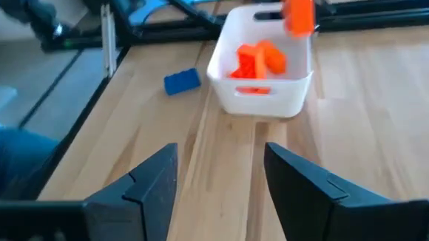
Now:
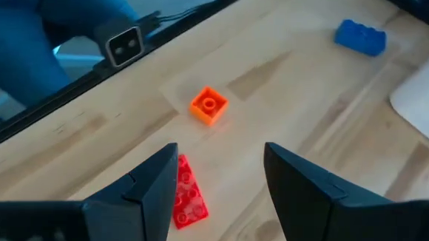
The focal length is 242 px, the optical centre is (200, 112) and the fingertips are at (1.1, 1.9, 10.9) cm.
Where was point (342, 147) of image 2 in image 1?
[206, 165]
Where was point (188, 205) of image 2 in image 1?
out of view
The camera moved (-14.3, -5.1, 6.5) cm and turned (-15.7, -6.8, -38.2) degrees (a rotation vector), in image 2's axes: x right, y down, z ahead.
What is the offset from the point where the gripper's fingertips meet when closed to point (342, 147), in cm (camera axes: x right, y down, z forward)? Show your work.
Match in image 1: (206, 165)
Lens distortion: small
Without the rotation = (206, 165) rotated by (15.7, 6.8, 38.2) degrees = (220, 104)
Disparity in x = 220 − 342 = -122 px
Pixels from centre = 220 − 200 = 20 px
Depth = (focal length × move right − pixels from centre × move ahead) ÷ disparity = (242 × (-14.3) − 20 × 6.5) ÷ (-122) = (-3460.6 − 130) ÷ (-122) = -3590.6 ÷ (-122) = 29.4 cm
Right of the camera ≈ 17.5 cm
Down from the camera ≈ 4.4 cm
From the fingertips = (right, down, depth) − fingertips = (17.5, 4.4, 29.4) − (1.1, 1.9, 10.9) = (16.4, 2.5, 18.5) cm
Would the fingertips close on that exact spot? no
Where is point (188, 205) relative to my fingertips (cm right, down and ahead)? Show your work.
Match in image 1: out of view, so can't triangulate
Depth ≈ 22.5 cm
Right of the camera ≈ -1.1 cm
Down from the camera ≈ 8.8 cm
From the fingertips = (right, down, depth) − fingertips = (-1.1, 8.8, 22.5) − (1.1, 1.9, 10.9) = (-2.2, 6.9, 11.6) cm
Would the fingertips close on that exact spot? no
